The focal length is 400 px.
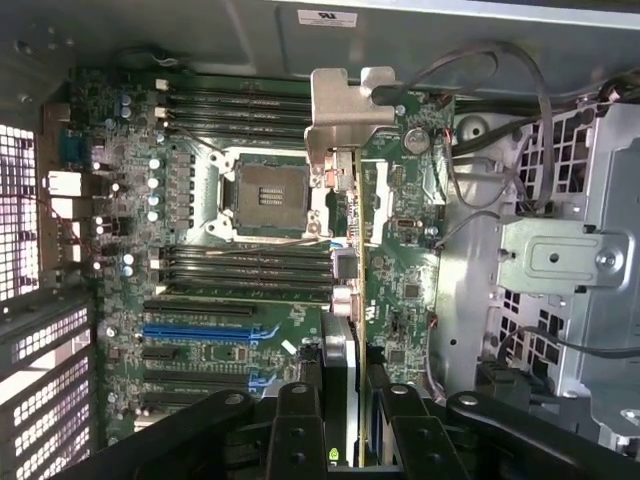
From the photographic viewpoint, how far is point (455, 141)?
33.1 centimetres

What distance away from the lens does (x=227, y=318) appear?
1.077 ft

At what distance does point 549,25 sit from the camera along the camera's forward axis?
0.188 m

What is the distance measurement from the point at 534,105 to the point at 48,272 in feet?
1.343

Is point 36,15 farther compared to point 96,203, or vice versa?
point 96,203

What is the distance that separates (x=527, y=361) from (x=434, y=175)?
6.38 inches

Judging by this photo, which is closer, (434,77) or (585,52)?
(585,52)

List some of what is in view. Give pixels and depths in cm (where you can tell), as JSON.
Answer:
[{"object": "gpu", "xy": [346, 260]}, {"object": "motherboard", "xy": [199, 250], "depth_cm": 32.0}, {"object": "socket", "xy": [267, 195], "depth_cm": 31.6}]

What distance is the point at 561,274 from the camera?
0.251m

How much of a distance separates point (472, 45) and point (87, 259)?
31.4 cm

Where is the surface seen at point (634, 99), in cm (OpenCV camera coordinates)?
(19.6, -9.1, 24.2)

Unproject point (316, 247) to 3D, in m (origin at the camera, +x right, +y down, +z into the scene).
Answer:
(-0.002, 0.002, 0.322)

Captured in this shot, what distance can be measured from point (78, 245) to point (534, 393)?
1.154ft

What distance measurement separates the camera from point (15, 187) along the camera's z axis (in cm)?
25.8

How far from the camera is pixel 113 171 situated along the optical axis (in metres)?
0.312

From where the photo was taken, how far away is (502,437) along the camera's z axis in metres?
0.090

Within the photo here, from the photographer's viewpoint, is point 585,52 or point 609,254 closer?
point 585,52

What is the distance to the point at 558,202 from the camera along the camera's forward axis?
27.1 centimetres
